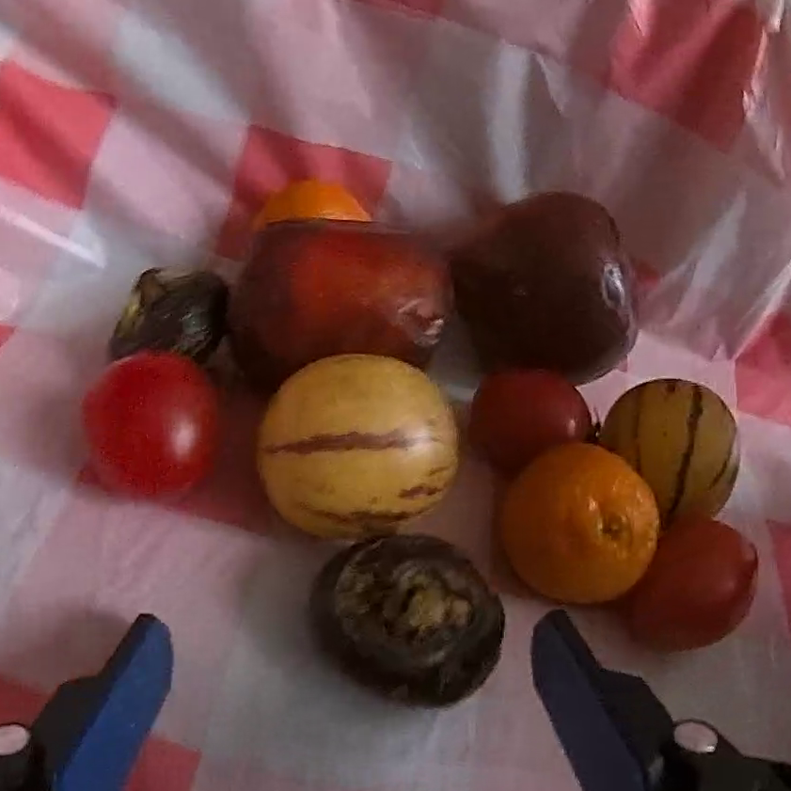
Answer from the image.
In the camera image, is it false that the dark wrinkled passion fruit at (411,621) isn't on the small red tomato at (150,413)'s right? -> yes
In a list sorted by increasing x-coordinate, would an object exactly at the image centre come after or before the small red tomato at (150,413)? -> after
